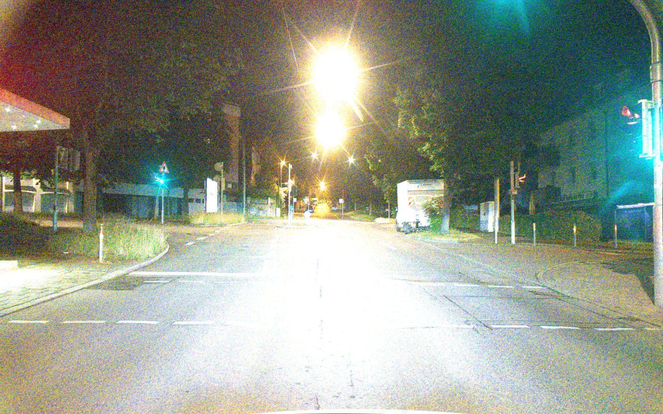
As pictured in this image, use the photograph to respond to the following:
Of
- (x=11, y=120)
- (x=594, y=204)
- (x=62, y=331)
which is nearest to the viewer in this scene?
(x=62, y=331)

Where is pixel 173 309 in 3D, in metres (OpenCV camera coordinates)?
(-2.45, 1.52, 8.36)

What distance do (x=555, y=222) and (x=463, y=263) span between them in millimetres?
13338

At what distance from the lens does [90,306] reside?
28.3 ft

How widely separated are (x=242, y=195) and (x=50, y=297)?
60555 millimetres

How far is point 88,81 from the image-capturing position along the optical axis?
60.0 feet

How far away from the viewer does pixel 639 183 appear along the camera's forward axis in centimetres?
3304

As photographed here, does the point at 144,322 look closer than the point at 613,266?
Yes

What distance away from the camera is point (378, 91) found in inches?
1690

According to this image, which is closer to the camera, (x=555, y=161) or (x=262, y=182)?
(x=555, y=161)

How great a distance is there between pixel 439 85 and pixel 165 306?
19.6m

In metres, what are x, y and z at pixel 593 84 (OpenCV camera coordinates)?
(18.33, -8.14, 39.84)

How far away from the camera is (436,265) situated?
1542cm

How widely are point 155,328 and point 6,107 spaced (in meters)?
5.39

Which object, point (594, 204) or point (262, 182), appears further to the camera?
point (262, 182)

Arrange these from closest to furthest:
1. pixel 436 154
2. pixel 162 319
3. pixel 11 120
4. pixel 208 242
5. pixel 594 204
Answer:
pixel 162 319 → pixel 11 120 → pixel 208 242 → pixel 436 154 → pixel 594 204

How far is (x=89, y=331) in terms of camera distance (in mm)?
6803

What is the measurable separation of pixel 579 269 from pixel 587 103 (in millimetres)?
34775

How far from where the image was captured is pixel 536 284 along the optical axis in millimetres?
11701

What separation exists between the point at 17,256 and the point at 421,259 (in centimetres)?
1121

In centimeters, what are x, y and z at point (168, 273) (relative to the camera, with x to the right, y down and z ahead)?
(-387, 152, 1282)

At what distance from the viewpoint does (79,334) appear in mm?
6698

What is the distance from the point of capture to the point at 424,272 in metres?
13.6
